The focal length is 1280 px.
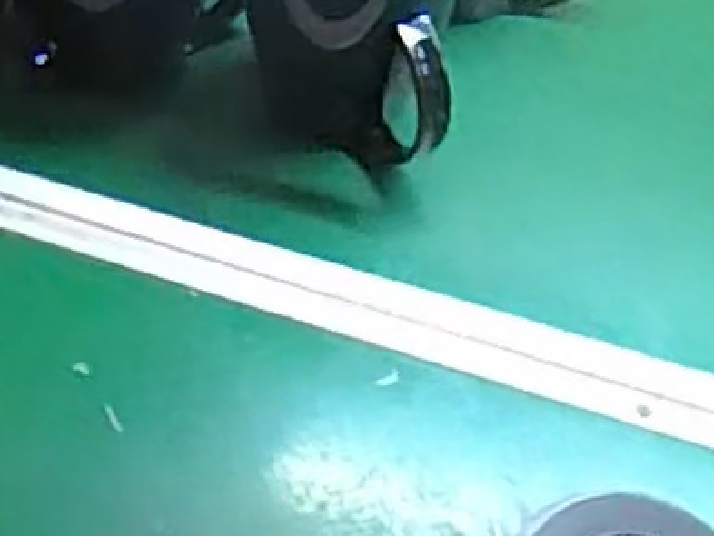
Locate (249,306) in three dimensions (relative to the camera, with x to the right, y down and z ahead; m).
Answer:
(-0.060, 0.020, 0.715)

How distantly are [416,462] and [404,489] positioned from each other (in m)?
0.02

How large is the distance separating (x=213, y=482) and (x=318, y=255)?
6.11 inches

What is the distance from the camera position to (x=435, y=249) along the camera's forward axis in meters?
0.73

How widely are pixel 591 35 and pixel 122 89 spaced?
0.33 metres

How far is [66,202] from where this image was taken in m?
0.74

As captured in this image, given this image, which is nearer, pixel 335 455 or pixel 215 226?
pixel 335 455

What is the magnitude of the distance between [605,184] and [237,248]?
23.7 cm

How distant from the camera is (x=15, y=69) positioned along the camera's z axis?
0.81 metres

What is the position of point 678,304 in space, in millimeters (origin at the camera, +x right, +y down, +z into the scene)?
(186, 20, 756)

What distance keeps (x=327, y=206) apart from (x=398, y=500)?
7.51 inches

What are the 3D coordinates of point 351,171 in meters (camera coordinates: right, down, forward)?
(-0.004, -0.058, 0.762)

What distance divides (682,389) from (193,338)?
0.859 feet

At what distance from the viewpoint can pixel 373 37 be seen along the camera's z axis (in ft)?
2.55

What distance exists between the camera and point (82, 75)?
81.0cm

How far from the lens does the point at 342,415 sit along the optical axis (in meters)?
0.66

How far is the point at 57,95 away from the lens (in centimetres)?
80.8

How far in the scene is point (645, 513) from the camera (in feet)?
2.05

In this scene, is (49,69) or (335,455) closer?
(335,455)

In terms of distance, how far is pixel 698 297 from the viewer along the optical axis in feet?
2.50
